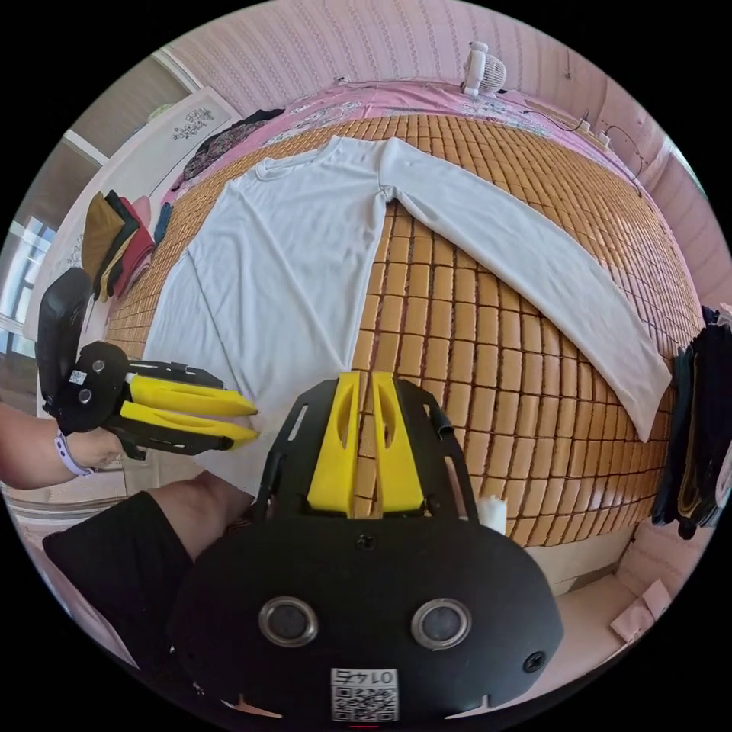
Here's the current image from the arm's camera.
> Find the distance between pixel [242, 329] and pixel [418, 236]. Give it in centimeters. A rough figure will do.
~23 cm
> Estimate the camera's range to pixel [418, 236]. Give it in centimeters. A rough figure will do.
~20 cm
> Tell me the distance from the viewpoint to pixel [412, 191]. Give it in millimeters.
~218 mm
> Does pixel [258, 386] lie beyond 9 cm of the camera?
Yes
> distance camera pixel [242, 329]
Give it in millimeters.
~234 mm
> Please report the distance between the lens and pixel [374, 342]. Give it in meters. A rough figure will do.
~0.19 m
